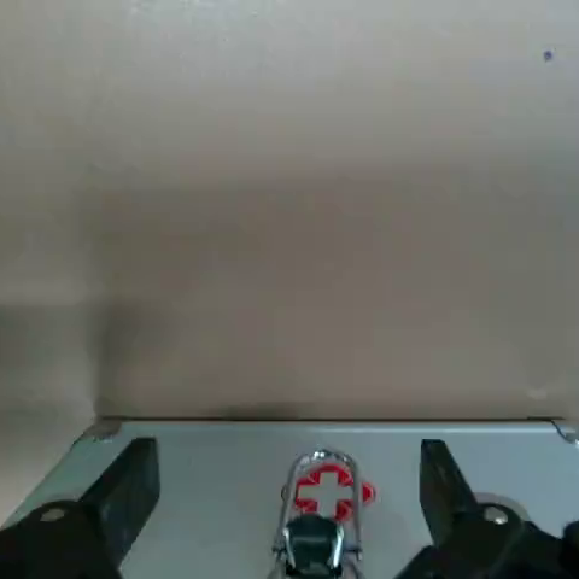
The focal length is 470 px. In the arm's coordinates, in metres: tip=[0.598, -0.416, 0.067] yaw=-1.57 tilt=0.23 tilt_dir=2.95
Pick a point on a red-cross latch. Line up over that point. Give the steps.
Red-cross latch: pixel (327, 493)
Spot straight below the gripper: (308, 353)
Gap right in the picture ≈ 0.012 m
Gap up in the picture ≈ -0.027 m
Picture right, in the arm's axes = (cos(yaw), sin(yaw)) = (cos(-1.57), sin(-1.57)) = (0.001, -1.000)
Picture up, in the arm's axes = (-sin(yaw), cos(yaw)) = (1.000, 0.001)
Move = gap right · picture right + gap up · picture up = 0.012 · (0.001, -1.000) + (-0.027) · (1.000, 0.001) = (-0.027, -0.012) m
New position = tip + move = (0.598, -0.416) + (-0.027, -0.012) = (0.571, -0.428) m
Distance to move = √((-0.027)² + (-0.012)²) = 0.030 m
Lined up before moving (within 0.02 m)? 0.030 ≥ 0.02, so no
